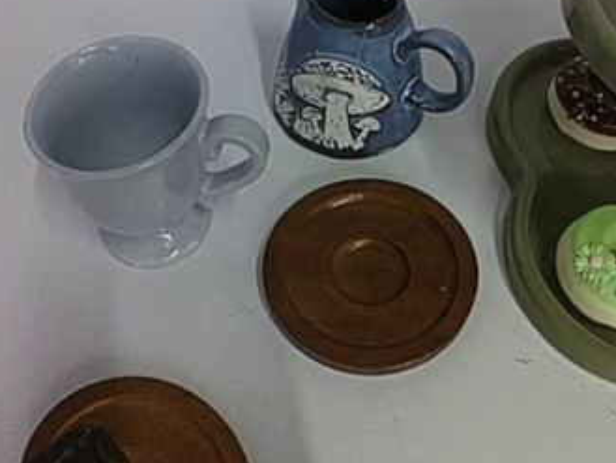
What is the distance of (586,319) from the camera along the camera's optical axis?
304 millimetres

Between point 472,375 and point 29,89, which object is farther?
point 29,89

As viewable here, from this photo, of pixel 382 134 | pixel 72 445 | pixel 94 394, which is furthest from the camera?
pixel 382 134

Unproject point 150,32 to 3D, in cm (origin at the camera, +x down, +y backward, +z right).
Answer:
(-14.1, -44.2, -11.7)

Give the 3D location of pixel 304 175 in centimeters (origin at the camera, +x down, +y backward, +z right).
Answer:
(-3.3, -37.1, -0.2)

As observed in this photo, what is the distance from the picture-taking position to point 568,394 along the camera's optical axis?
293mm

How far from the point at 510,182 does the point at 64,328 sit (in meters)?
0.263

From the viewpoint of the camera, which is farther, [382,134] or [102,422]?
[382,134]

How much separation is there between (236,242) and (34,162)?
0.146 meters

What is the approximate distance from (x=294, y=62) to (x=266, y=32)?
0.341 feet

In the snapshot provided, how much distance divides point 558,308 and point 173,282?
0.651 feet

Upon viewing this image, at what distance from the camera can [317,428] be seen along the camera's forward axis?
0.292m

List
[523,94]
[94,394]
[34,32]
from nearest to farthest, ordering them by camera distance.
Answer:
[94,394] → [523,94] → [34,32]

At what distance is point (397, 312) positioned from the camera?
31.5 centimetres

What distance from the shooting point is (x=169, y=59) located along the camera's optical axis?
0.969ft

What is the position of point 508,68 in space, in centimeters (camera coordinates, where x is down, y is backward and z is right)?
(-10.6, -39.5, 13.1)

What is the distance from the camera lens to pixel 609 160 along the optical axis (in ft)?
1.188

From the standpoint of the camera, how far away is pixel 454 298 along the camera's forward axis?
31.5cm

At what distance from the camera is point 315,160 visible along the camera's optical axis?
0.377 m

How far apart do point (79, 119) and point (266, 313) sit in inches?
5.31

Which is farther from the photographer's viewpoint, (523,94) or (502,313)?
(523,94)

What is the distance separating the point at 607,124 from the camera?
34.9 centimetres

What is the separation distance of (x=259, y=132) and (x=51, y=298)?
151 mm
